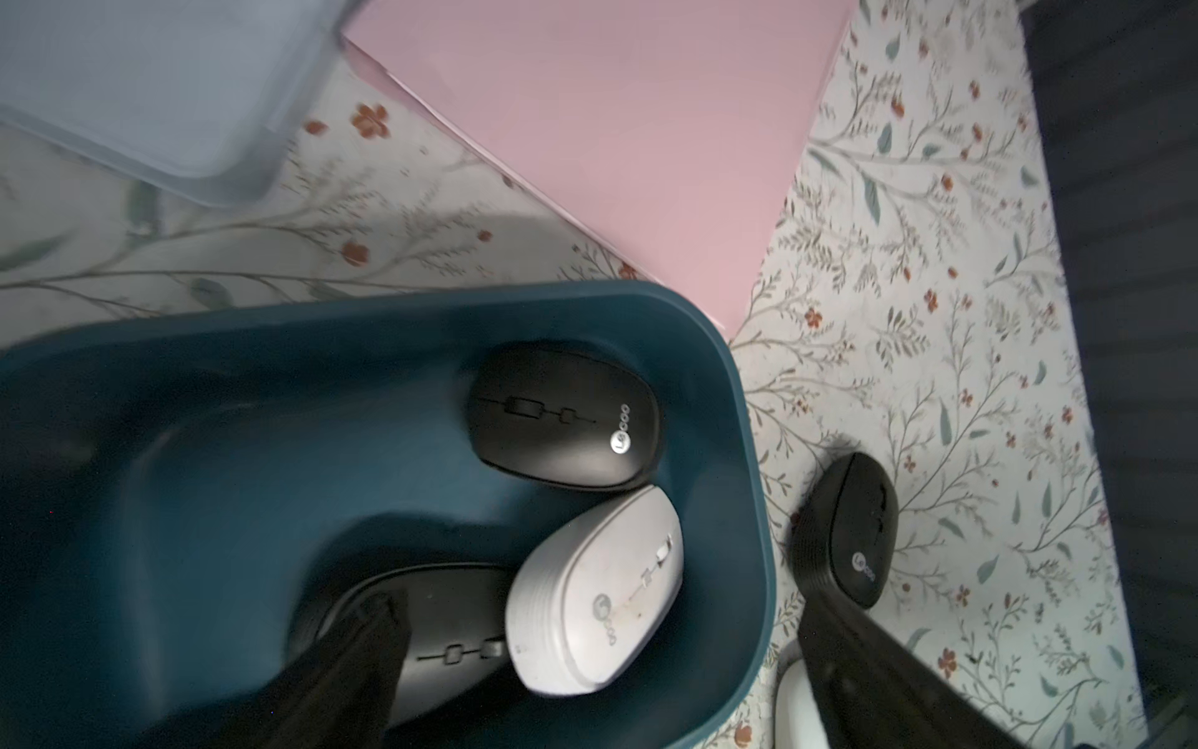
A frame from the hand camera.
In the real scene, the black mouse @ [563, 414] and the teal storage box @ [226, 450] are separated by 0.130 m, point to point.
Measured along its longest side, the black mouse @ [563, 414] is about 0.088 m.
